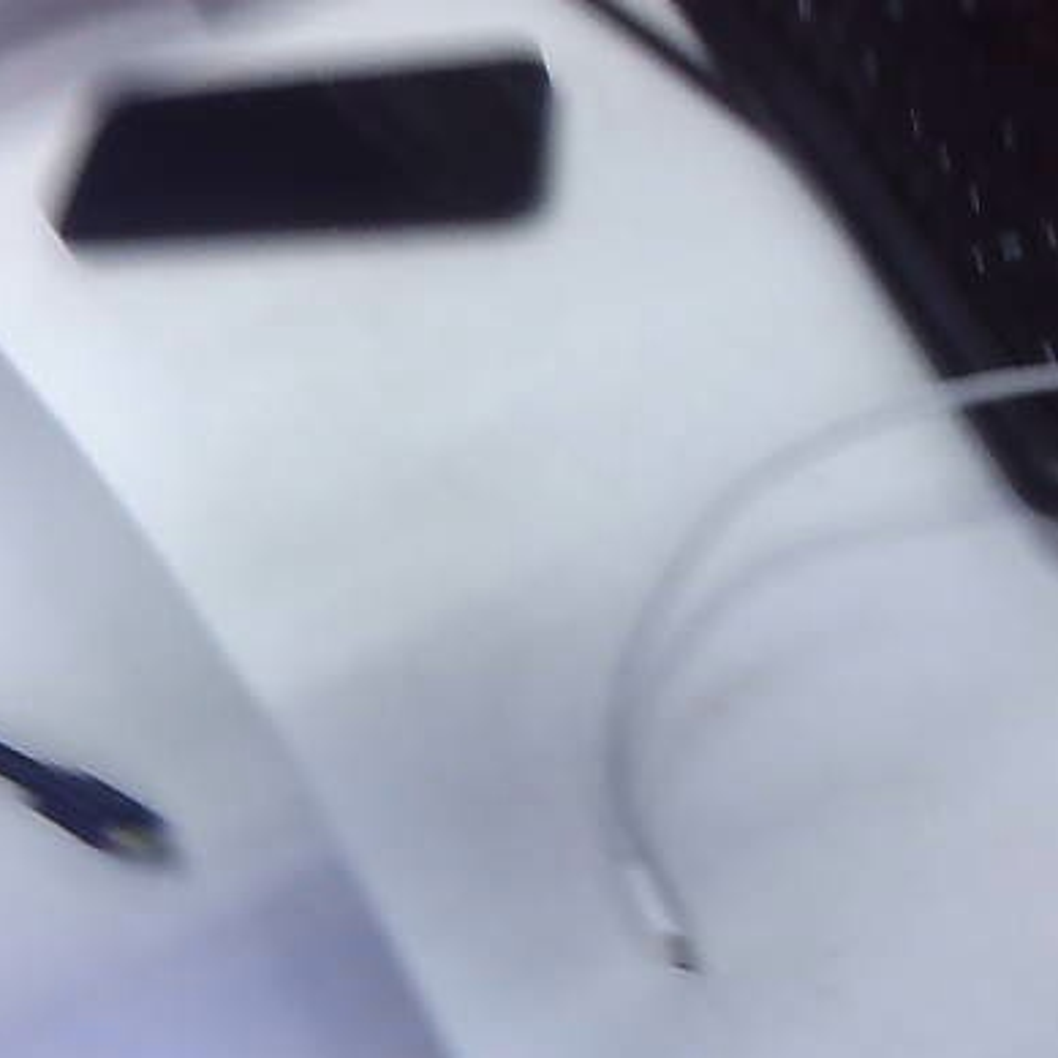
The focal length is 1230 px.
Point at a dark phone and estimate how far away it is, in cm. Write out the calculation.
Position in the image: (401, 148)
Opposite edges: (77, 179), (546, 133)
Apparent size = sqrt((546 - 77)^2 + (179 - 133)^2) = 471 px
Actual size: about 16.6 cm
Depth = focal length * actual size / apparent size = 1230 * 16.6 / 471 = 43.4 cm
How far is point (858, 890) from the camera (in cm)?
27.3
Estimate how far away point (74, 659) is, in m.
0.38
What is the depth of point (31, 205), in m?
0.45
